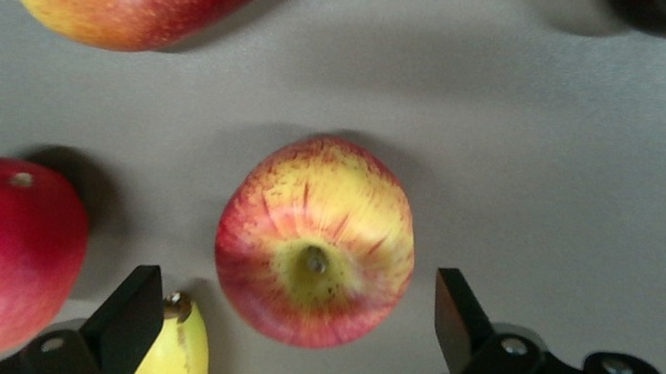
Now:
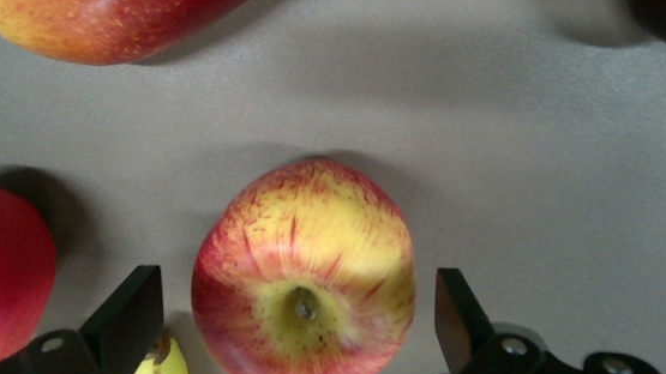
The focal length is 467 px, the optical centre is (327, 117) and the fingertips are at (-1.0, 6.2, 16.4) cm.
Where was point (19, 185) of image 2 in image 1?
[54, 161]
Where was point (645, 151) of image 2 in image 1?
[623, 131]
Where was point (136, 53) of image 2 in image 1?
[164, 40]
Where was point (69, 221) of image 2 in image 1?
[98, 195]
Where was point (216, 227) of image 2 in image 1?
[237, 193]
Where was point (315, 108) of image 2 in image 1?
[323, 92]
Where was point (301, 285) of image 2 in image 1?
[312, 244]
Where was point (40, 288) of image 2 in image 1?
[76, 252]
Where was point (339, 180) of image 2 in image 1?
[345, 153]
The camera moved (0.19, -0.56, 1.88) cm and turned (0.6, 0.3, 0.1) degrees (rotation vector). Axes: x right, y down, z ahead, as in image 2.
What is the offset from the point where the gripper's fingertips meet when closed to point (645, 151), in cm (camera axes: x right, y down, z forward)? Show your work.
Same point in image 1: (623, 131)
Lens distortion: small
Corrected for the turn = (623, 131) rotated by (-0.6, -0.3, -0.1) degrees = (620, 135)
Disparity in x = 620 - 645 = -25 px
Pixels from centre = 620 - 327 = 293 px
Depth = (focal length * move right - pixels from centre * move ahead) / disparity = (467 * 0.19 - 293 * 1.88) / (-25) = (88.73 - 550.84) / (-25) = -462.11 / (-25) = 18.5 cm
Right of the camera = (x - centre x) * depth / focal length = (645 - 327) * 18.5 / 467 = 12.6 cm
Down from the camera = (y - centre y) * depth / focal length = (151 - 117) * 18.5 / 467 = 1.3 cm
Offset = (right, down, depth) - fingertips = (12.6, 1.3, 18.5) - (-1.0, 6.2, 16.4) = (13.6, -4.9, 2.1) cm
Between the fingers? no
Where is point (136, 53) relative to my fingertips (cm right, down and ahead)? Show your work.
Same point in image 1: (164, 40)
Lens distortion: small
Corrected for the turn = (164, 40) rotated by (-0.6, -0.3, -0.1) degrees = (161, 45)
Disparity in x = 161 - 136 = 25 px
Pixels from centre = 161 - 327 = -166 px
Depth = (focal length * move right - pixels from centre * move ahead) / disparity = (467 * 0.19 - (-166) * 1.88) / 25 = (88.73 - (-312.08)) / 25 = 400.81 / 25 = 16.0 cm
Right of the camera = (x - centre x) * depth / focal length = (136 - 327) * 16.0 / 467 = -6.5 cm
Down from the camera = (y - centre y) * depth / focal length = (53 - 117) * 16.0 / 467 = -2.2 cm
Offset = (right, down, depth) - fingertips = (-6.5, -2.2, 16.0) - (-1.0, 6.2, 16.4) = (-5.5, -8.4, -0.4) cm
Between the fingers? no
